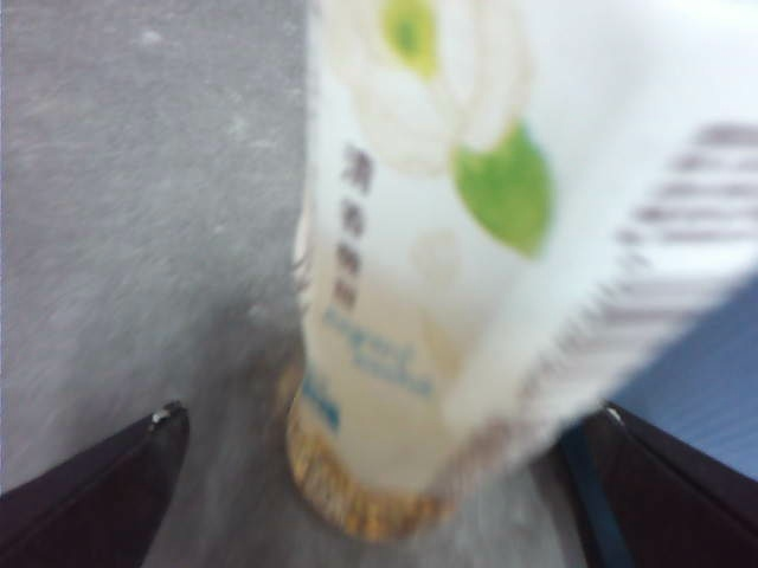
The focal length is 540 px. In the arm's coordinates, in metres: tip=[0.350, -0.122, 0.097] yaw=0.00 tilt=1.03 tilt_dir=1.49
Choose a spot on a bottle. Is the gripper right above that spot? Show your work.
Bottle: pixel (475, 272)
Where the gripper would land: (363, 507)
Offset right in the picture ≈ 0.001 m
Offset up in the picture ≈ -0.011 m, ignoring height (the point only appears above the landing spot because of the viewpoint)
Picture right, in the arm's axes = (cos(yaw), sin(yaw)) = (cos(0.00), sin(0.00)) = (1.000, 0.000)
Picture up, in the arm's axes = (-sin(yaw), cos(yaw)) = (0.000, 1.000)
Move = offset right × picture right + offset up × picture up = 0.001 × (1.000, 0.000) + (-0.011) × (0.000, 1.000) = (0.001, -0.011) m
Goal = tip + move = (0.350, -0.122) + (0.001, -0.011) = (0.351, -0.133) m
Distance to move = √(0.001² + (-0.011)²) = 0.011 m
Lined up (within 0.02 m)? 0.011 < 0.02, so yes
